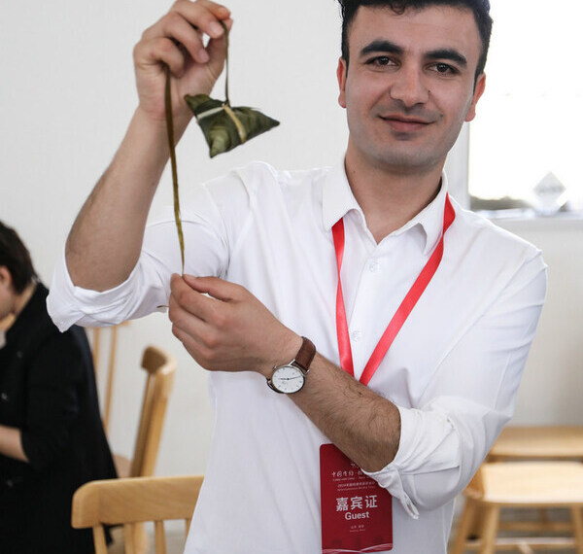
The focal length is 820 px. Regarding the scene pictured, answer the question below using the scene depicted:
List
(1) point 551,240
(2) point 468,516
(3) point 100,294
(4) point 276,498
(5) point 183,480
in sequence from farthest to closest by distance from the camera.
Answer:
1. (1) point 551,240
2. (2) point 468,516
3. (5) point 183,480
4. (4) point 276,498
5. (3) point 100,294

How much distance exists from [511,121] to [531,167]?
0.21 m

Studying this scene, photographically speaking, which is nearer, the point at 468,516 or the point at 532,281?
the point at 532,281

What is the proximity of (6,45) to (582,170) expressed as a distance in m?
2.43

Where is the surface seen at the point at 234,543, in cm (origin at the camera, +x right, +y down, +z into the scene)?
(-9, 41, 128)

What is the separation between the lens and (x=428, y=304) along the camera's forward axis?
1.29 meters

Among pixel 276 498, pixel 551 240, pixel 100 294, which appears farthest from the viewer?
pixel 551 240

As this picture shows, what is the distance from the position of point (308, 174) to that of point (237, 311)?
495 millimetres

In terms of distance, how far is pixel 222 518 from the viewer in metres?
1.29

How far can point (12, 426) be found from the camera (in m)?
2.17

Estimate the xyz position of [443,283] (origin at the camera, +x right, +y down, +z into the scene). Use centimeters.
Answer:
(24, 1, 130)

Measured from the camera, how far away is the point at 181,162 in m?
3.35

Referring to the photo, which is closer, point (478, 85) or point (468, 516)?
point (478, 85)

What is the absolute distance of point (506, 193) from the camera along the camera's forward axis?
347cm

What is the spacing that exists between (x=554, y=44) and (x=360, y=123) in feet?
8.08

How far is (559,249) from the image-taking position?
11.1 ft

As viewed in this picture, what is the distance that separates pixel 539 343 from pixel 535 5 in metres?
1.39

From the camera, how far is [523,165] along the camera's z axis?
11.4 ft

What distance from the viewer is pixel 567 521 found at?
11.2 feet

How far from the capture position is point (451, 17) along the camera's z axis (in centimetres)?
123

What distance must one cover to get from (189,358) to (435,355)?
2.24 m

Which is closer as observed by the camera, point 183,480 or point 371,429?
point 371,429

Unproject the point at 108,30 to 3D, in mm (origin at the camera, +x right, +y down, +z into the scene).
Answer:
(-734, -987, 3293)
